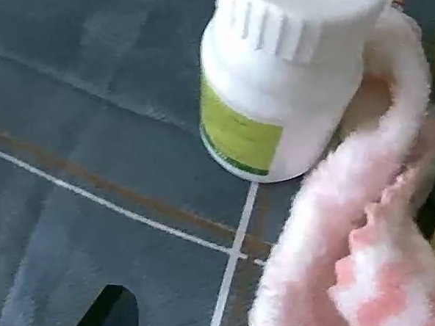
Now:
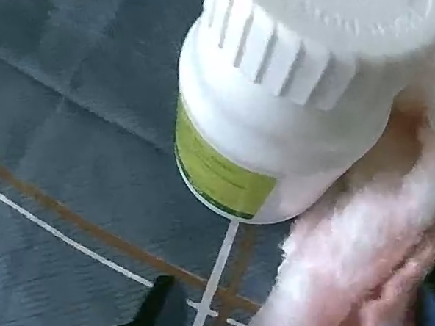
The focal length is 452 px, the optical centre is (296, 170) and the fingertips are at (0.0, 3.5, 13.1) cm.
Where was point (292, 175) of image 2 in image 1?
[293, 122]
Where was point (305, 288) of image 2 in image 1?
[312, 207]
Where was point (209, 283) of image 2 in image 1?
[237, 232]
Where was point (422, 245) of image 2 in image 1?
[405, 168]
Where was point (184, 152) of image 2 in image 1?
[209, 124]
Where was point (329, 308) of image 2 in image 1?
[334, 222]
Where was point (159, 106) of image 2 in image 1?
[185, 99]
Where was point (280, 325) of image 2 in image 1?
[296, 239]
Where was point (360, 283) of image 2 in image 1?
[356, 200]
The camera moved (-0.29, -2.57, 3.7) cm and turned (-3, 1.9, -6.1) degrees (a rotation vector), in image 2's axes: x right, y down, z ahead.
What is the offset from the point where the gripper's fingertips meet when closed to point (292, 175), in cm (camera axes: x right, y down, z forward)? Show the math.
Match in image 1: (293, 122)
Lens distortion: small
Corrected for the turn = (293, 122) rotated by (3, -1.9, 6.1) degrees = (284, 97)
Parallax in y = 97 - 175 = -78 px
Pixels from centre = 97 - 170 = -73 px
Depth = (focal length * move down - pixels from centre * move ahead) / parallax = (452 * (-2.57) - (-73) * 3.7) / (-78) = (-1161.64 - (-270.1)) / (-78) = -891.54 / (-78) = 11.4 cm
Right of the camera = (x - centre x) * depth / focal length = (292 - 296) * 11.4 / 452 = -0.1 cm
Down from the camera = (y - centre y) * depth / focal length = (175 - 170) * 11.4 / 452 = 0.1 cm
Offset = (right, down, depth) - fingertips = (-0.1, 0.1, 11.4) - (0.0, 3.5, 13.1) = (-0.1, -3.4, -1.7) cm
Is that point where the fingertips would close? no
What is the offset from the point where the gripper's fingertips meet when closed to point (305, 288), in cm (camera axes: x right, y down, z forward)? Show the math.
Match in image 1: (312, 207)
Lens distortion: small
Corrected for the turn = (312, 207) rotated by (3, -1.9, 6.1) degrees = (294, 184)
Parallax in y = 184 - 288 = -104 px
Pixels from centre = 184 - 170 = 14 px
Depth = (focal length * move down - pixels from centre * move ahead) / parallax = (452 * (-2.57) - 14 * 3.7) / (-104) = (-1161.64 - 51.8) / (-104) = -1213.44 / (-104) = 11.7 cm
Right of the camera = (x - centre x) * depth / focal length = (305 - 296) * 11.7 / 452 = 0.2 cm
Down from the camera = (y - centre y) * depth / focal length = (288 - 170) * 11.7 / 452 = 3.1 cm
Offset = (right, down, depth) - fingertips = (0.2, 3.1, 11.7) - (0.0, 3.5, 13.1) = (0.2, -0.4, -1.4) cm
Is that point where the fingertips would close? yes
